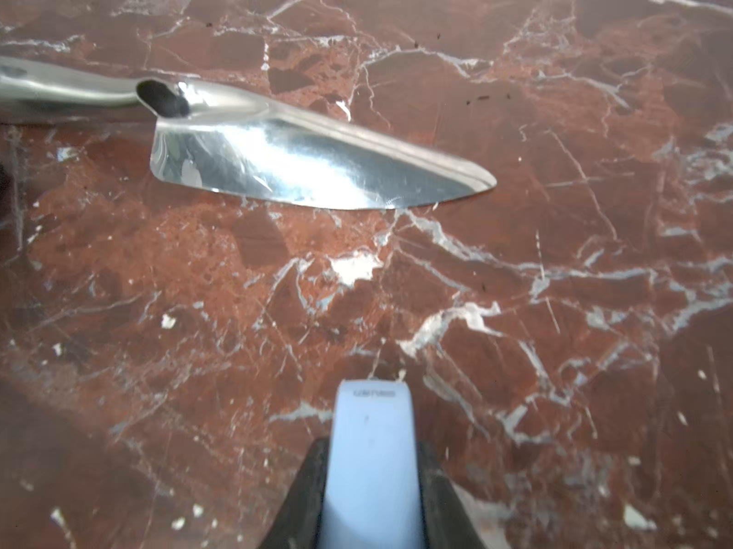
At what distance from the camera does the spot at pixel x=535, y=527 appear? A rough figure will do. 9 centimetres
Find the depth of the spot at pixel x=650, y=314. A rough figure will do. 12 centimetres
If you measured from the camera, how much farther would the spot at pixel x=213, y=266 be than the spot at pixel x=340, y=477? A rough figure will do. 6 centimetres
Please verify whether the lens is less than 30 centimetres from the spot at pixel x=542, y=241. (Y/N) Y
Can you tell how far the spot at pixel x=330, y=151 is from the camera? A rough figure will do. 15 centimetres
